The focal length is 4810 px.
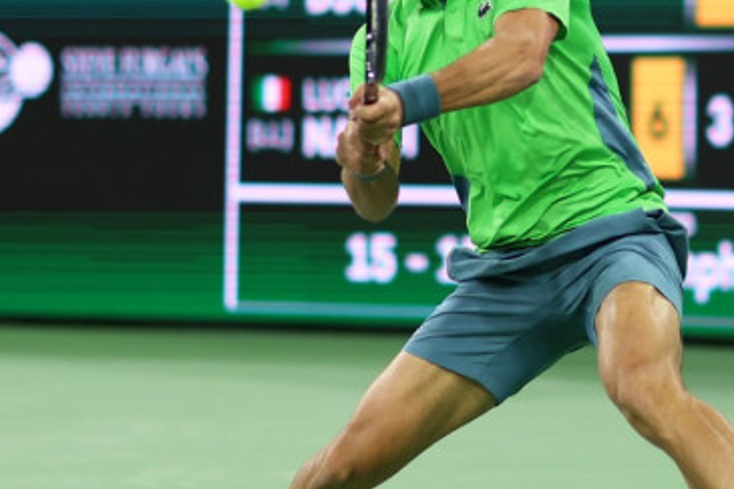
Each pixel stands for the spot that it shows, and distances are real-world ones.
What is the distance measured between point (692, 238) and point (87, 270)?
12.0ft

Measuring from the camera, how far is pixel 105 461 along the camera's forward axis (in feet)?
53.5

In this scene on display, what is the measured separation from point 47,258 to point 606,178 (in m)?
15.0

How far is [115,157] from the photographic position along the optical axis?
83.8 ft

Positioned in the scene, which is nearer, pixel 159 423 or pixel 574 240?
pixel 574 240

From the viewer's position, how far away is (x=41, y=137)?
25739 mm

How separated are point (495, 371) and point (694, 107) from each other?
505 inches

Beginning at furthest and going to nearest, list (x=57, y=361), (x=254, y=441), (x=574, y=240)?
(x=57, y=361)
(x=254, y=441)
(x=574, y=240)

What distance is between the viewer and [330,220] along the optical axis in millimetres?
24568

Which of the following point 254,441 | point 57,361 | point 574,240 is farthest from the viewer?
point 57,361

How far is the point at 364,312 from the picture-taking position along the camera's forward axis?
24.5 meters

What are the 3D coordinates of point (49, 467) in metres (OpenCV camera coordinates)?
(-1.05, 0.74, 16.01)

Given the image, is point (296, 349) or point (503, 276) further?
point (296, 349)

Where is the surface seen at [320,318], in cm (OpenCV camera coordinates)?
(-24, 38, 2473)

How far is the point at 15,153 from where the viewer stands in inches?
1015

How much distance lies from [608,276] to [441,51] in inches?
28.8

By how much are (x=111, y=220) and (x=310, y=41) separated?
5.48ft

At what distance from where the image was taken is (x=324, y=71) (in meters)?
24.5

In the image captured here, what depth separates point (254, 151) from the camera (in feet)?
81.8

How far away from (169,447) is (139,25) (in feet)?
27.8

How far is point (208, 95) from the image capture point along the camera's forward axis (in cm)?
2514

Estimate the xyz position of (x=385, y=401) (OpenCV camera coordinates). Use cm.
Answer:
(4, 35, 1072)

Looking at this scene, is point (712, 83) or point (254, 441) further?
point (712, 83)
